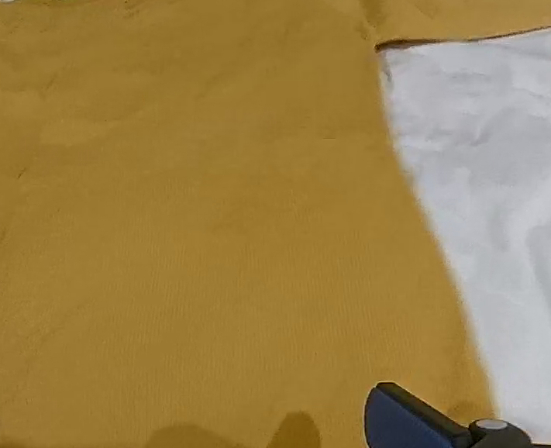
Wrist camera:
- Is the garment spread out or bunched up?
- It is spread out.
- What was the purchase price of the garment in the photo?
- The photo cannot show this.
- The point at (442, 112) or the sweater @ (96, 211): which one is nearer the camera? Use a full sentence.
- Of the point at (442, 112) and the sweater @ (96, 211), the camera is closer to the sweater @ (96, 211).
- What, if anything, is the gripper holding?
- Nothing visible.
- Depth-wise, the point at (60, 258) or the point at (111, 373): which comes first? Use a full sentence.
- From the camera's viewpoint, the closer of the point at (60, 258) and the point at (111, 373) is the point at (111, 373).
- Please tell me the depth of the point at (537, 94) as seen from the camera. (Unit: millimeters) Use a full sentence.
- Seen from the camera, the point at (537, 94) lies at a depth of 298 millimeters.
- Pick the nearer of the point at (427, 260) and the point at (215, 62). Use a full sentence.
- Of the point at (427, 260) and the point at (215, 62), the shallower in depth is the point at (427, 260).
